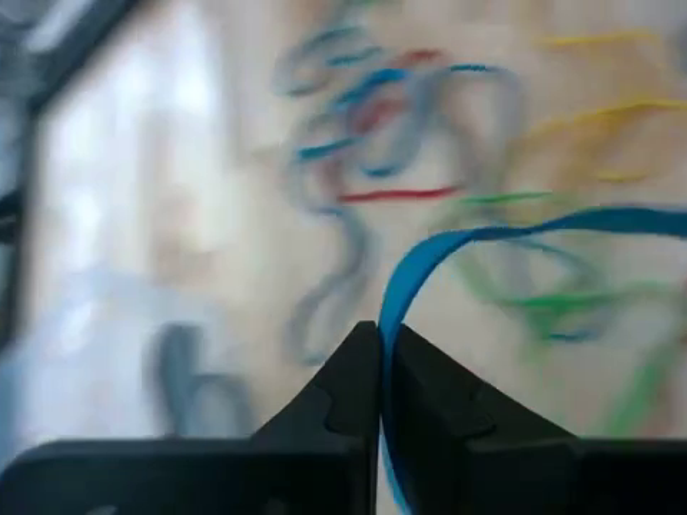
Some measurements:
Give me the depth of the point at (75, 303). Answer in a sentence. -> In this image, the depth of the point at (75, 303) is roughly 41.9 centimetres.
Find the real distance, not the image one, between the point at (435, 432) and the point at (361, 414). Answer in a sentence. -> The distance of the point at (435, 432) from the point at (361, 414) is about 1.2 centimetres.
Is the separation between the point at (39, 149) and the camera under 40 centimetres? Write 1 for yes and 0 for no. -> 0
